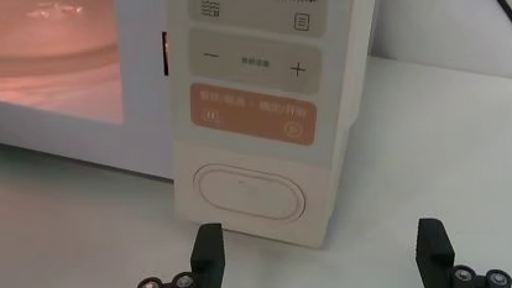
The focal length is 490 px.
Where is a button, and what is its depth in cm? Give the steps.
Pixel: (236, 189)
Edges: (195, 182), (305, 204)
Span in pixels = √((305 − 195)² + (204 − 182)²) = 112 px
Actual span ≈ 5.5 cm
Depth = focal length × actual span / span in pixels = 490 × 5.5 / 112 = 24.1 cm
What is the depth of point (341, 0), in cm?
18.5
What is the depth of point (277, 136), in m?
0.218
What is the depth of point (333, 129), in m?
0.210
